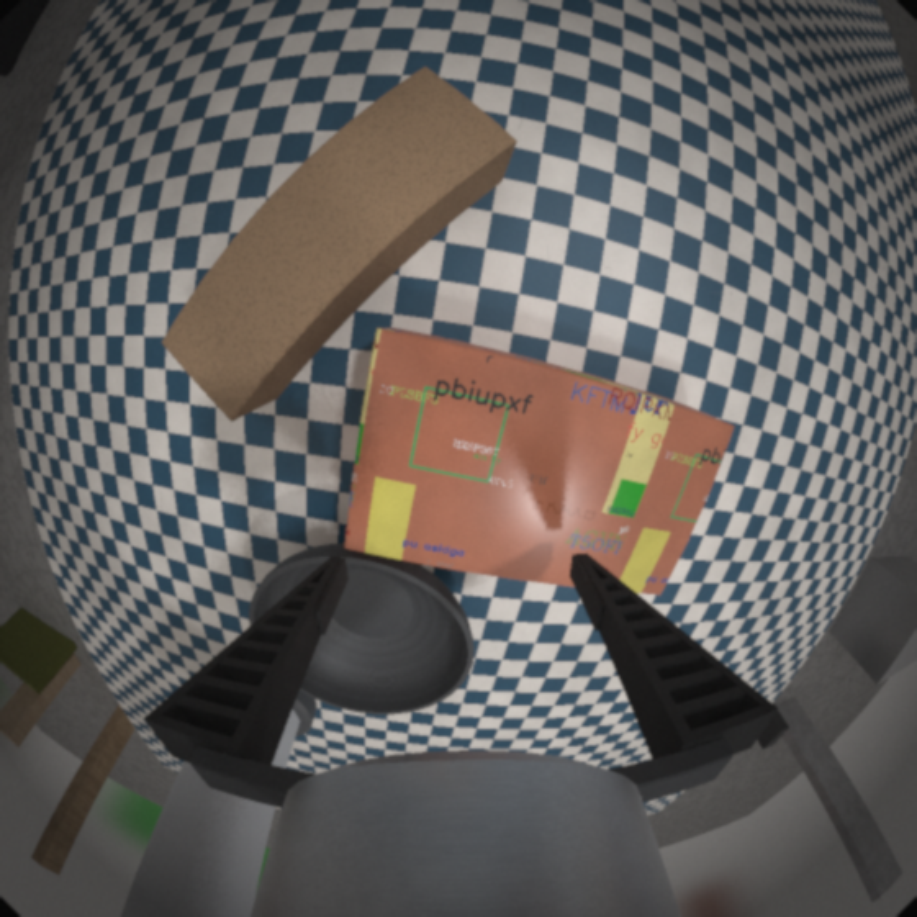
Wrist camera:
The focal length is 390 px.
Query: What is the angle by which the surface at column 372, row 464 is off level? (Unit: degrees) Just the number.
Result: 0
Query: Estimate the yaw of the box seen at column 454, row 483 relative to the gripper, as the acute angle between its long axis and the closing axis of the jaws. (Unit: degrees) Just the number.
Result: 13
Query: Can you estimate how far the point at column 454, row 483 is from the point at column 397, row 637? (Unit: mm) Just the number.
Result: 136
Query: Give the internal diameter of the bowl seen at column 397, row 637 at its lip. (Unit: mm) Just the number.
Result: 119
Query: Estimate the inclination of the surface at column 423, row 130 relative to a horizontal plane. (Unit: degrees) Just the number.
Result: 0
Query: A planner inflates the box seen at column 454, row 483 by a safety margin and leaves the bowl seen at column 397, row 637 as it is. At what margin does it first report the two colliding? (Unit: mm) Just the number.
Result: 5
